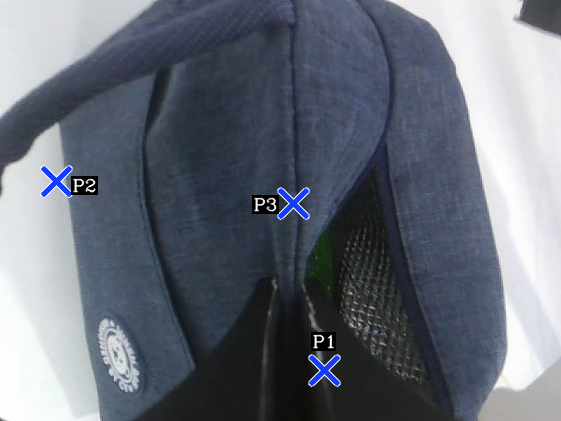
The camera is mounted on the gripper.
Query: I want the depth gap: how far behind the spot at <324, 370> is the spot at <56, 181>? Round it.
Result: 0.15 meters farther.
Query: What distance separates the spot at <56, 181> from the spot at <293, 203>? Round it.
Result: Approximately 0.18 meters.
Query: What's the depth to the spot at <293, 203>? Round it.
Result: Around 0.11 meters.
